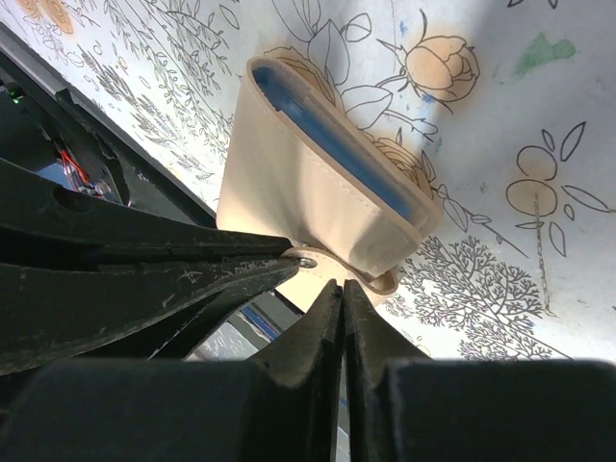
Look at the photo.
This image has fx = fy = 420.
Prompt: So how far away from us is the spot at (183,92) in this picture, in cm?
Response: Maybe 19.1 centimeters.

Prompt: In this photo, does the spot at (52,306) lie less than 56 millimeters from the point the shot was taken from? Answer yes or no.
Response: no

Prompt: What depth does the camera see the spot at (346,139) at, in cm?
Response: The spot at (346,139) sits about 12.8 centimeters away.

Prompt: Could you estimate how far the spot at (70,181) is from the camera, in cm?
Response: Roughly 38.2 centimeters.

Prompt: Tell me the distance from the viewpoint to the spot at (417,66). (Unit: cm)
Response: About 10.1 centimeters.

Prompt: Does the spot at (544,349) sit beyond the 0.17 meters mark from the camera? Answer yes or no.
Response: no

